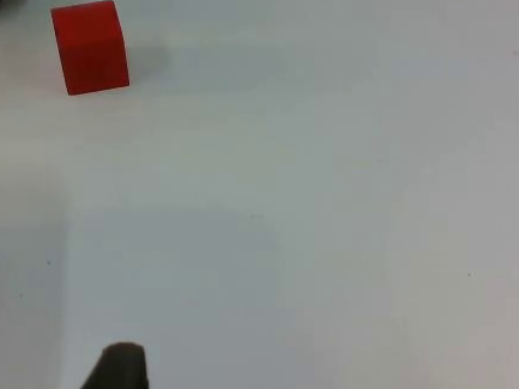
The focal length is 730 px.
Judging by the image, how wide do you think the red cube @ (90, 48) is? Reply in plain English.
Best guess: 4.8 cm.
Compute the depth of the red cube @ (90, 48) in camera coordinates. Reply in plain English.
Approximately 53.4 cm.
